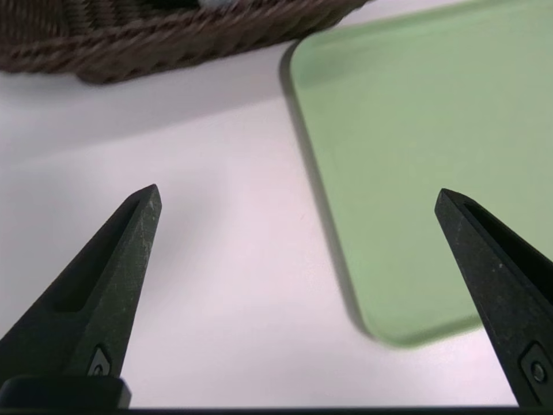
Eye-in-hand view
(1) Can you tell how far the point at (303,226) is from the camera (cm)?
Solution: About 30.5 cm
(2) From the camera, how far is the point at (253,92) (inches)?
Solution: About 12.7 in
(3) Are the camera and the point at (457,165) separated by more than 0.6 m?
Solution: No
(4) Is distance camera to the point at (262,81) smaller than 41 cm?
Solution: Yes
